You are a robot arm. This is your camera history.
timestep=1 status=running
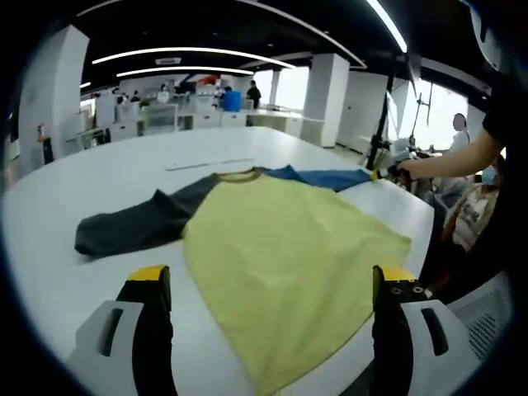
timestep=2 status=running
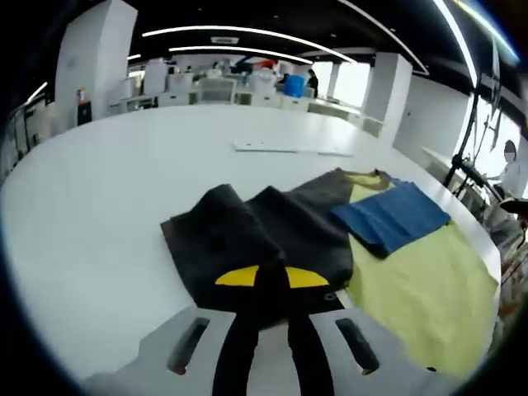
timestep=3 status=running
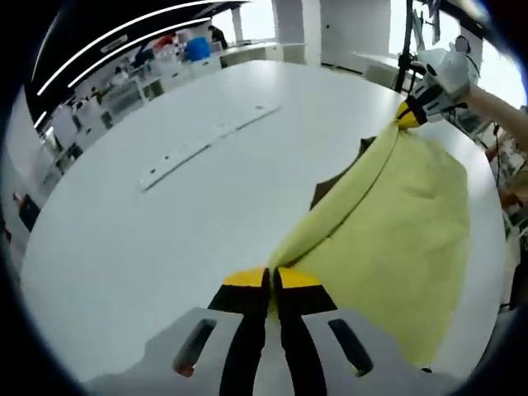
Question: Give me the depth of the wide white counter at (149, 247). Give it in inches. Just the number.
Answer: 5.9

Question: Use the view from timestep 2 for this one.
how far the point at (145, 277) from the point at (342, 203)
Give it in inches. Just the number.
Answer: 9.2

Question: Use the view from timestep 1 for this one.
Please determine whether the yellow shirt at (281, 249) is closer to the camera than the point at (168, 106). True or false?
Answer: True.

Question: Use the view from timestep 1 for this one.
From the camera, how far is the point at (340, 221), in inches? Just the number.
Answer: 12.9

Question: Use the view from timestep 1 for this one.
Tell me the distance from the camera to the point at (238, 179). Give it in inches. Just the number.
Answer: 16.5

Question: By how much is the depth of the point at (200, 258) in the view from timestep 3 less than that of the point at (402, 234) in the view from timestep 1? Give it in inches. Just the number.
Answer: 6.5

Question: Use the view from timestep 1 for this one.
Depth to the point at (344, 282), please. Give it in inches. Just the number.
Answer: 8.0

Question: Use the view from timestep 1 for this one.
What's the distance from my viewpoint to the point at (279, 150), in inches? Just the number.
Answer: 28.0

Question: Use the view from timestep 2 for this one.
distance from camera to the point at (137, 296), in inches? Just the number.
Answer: 3.5

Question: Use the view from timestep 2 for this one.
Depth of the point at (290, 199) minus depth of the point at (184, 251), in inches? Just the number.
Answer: 2.9

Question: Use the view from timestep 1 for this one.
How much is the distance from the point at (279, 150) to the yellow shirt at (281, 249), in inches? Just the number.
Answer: 20.8

